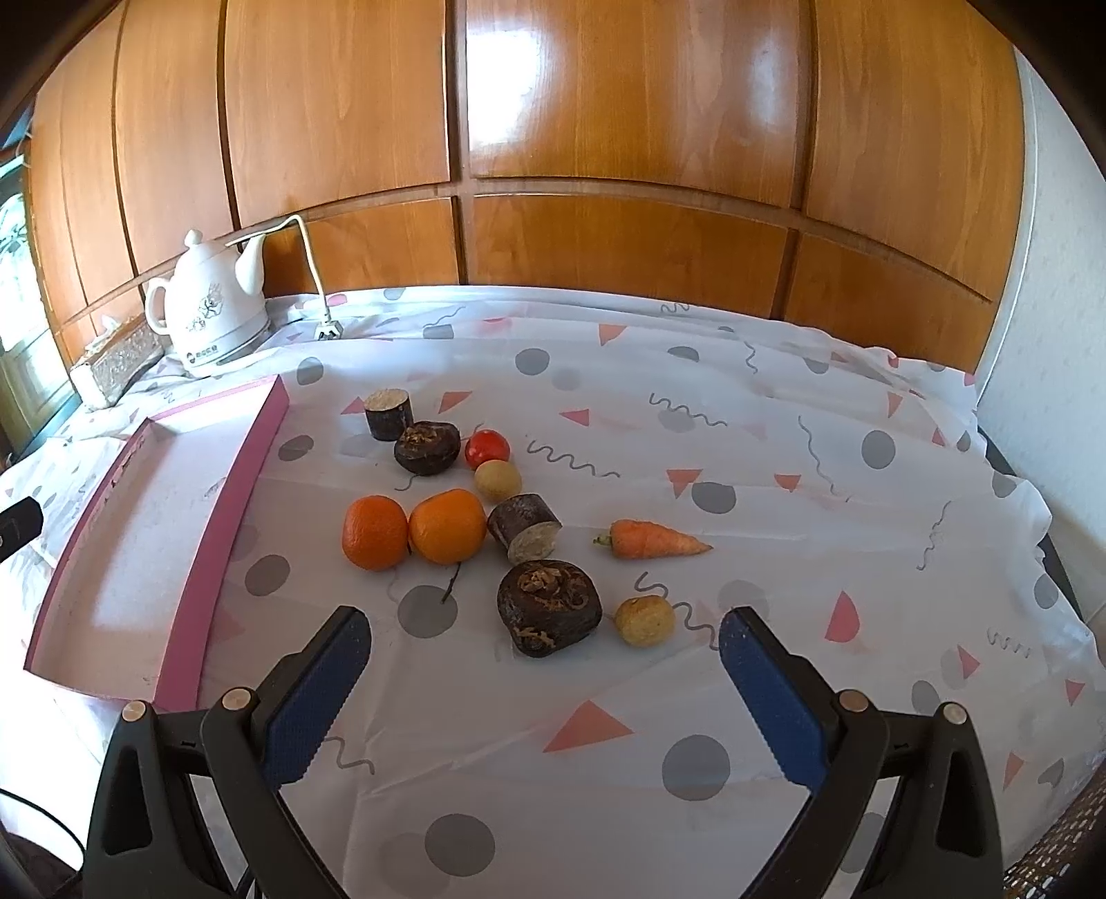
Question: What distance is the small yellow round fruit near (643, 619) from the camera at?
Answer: around 7.0 in

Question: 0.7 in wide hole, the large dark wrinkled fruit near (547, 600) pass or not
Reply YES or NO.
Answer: NO

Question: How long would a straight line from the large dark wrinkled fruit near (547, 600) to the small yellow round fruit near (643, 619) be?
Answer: around 1.7 in

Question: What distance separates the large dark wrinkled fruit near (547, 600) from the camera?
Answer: around 7.2 in

